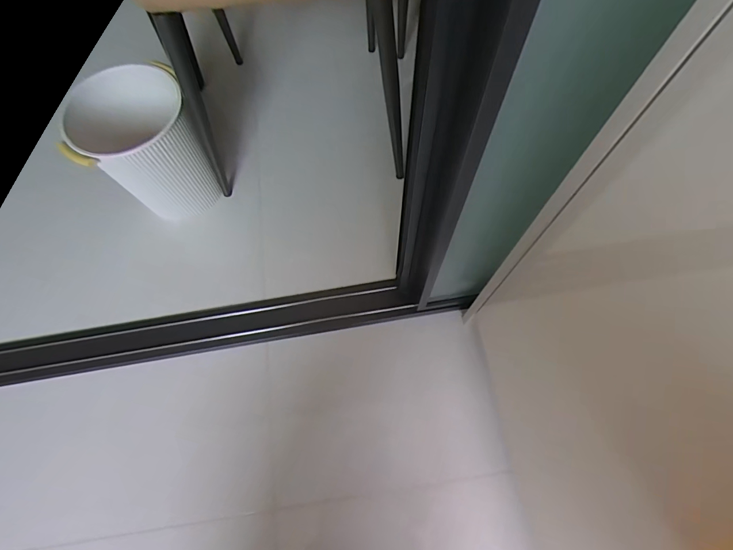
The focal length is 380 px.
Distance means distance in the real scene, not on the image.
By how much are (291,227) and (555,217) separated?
793mm

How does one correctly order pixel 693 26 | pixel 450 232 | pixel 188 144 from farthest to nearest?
pixel 188 144
pixel 450 232
pixel 693 26

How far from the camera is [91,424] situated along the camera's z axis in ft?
2.943

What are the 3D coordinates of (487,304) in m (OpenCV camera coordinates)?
(0.199, 0.049, 0.633)

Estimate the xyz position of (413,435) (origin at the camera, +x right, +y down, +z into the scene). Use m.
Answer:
(0.109, 0.374, 0.894)

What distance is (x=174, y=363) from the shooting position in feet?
2.595

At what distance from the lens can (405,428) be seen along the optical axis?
89.0 centimetres

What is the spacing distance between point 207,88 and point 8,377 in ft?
2.723

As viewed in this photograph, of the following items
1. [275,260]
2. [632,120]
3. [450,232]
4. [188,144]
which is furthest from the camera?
[275,260]

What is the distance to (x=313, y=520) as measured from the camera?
2.974 feet

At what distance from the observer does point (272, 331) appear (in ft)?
2.643

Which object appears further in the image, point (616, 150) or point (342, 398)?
point (342, 398)

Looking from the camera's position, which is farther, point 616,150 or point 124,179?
point 124,179

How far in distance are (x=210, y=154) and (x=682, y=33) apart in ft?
2.680

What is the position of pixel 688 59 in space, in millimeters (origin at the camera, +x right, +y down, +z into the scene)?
(181, -121, 216)

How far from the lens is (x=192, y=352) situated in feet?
2.629

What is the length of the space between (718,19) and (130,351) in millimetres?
942

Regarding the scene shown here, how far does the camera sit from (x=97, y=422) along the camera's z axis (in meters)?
0.870

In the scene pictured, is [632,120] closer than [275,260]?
Yes

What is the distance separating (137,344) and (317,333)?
0.372 m

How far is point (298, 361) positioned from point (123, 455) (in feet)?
1.834

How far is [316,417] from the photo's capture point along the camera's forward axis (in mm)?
843

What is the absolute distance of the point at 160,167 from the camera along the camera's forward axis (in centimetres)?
77.4
